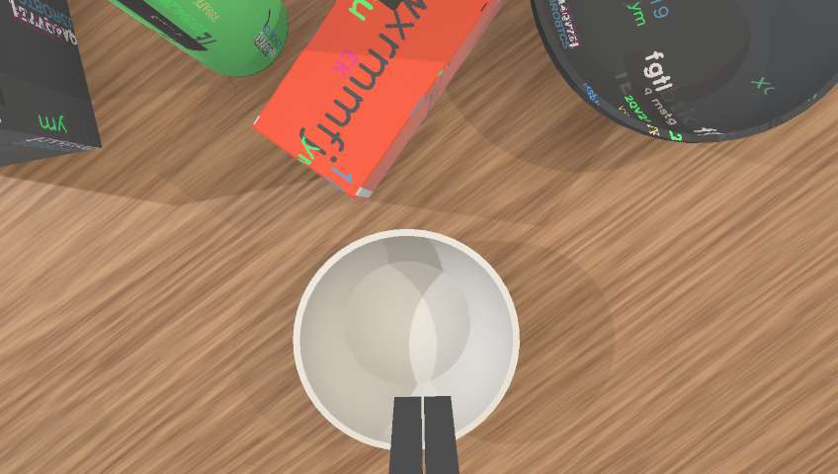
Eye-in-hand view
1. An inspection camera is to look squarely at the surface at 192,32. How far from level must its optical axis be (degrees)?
0
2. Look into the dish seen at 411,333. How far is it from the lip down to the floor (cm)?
3.2
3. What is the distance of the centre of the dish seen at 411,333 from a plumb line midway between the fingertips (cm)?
1.1
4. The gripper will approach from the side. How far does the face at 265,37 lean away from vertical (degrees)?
0
